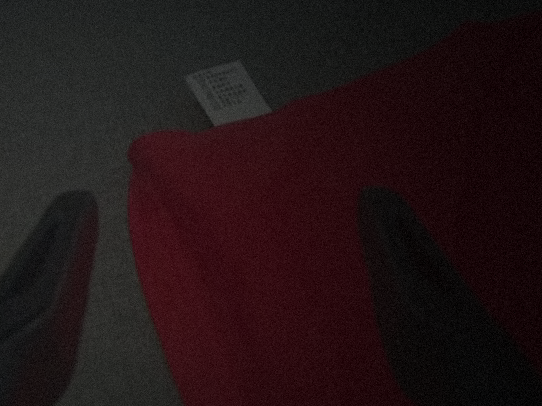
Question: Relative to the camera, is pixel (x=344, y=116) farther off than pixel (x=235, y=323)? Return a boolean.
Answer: true

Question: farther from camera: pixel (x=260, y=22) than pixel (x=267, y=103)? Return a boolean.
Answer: true

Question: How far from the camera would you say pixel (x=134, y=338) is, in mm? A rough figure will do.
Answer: Close to 205 millimeters.

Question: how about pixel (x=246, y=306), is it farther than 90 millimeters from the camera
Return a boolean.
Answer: true

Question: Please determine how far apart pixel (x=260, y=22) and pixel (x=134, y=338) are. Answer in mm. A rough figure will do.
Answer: Roughly 170 millimeters in a straight line.

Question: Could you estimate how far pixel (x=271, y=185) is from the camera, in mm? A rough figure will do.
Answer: Pixel (x=271, y=185) sits about 221 millimeters away.

